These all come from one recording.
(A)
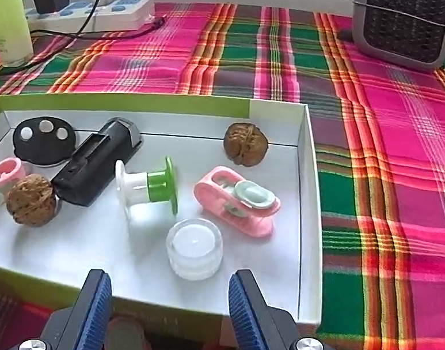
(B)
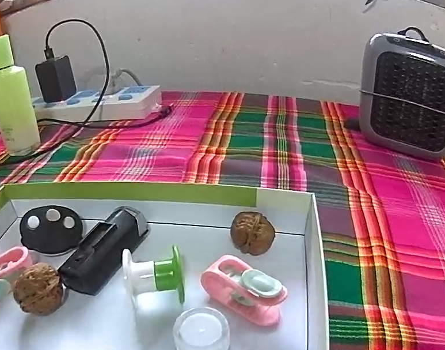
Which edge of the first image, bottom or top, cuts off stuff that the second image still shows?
top
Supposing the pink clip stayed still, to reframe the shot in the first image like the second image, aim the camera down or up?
up
